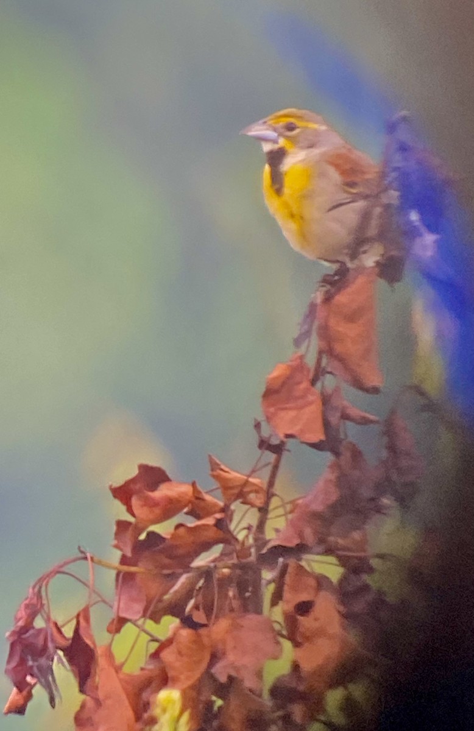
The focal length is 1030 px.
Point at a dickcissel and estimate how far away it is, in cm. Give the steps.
Location: (320, 187)
Edges: (274, 113), (365, 264)
Span in pixels = √((365 − 274)² + (264 − 113)²) = 176 px
Real span ≈ 9.0 cm
Distance = focal length × real span / span in pixels = 1030 × 9.0 / 176 = 52.7 cm
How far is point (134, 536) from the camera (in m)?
0.512
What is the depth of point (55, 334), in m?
0.513
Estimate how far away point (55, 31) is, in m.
0.510
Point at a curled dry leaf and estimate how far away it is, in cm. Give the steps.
Location: (313, 628)
Edges: (294, 560), (328, 688)
Span in pixels = √((328 − 294)² + (688 − 560)²) = 132 px
Real span ≈ 6.6 cm
Distance = focal length × real span / span in pixels = 1030 × 6.6 / 132 = 51.5 cm
